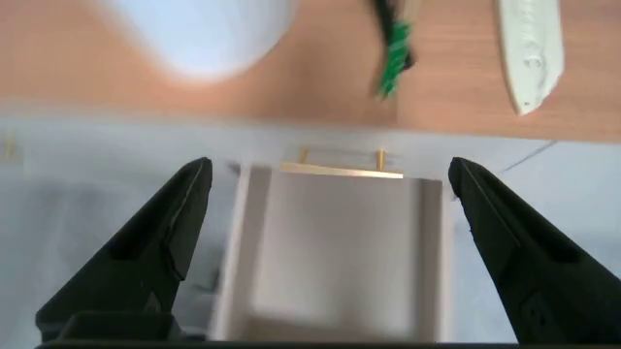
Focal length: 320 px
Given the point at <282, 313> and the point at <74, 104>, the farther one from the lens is the point at <282, 313>.
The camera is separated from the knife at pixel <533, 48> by 238 millimetres.
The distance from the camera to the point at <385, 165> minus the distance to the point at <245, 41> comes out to 118 millimetres.
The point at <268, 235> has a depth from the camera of 661 millimetres.
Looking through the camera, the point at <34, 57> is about 295 millimetres away.
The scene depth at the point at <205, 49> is 255 millimetres.
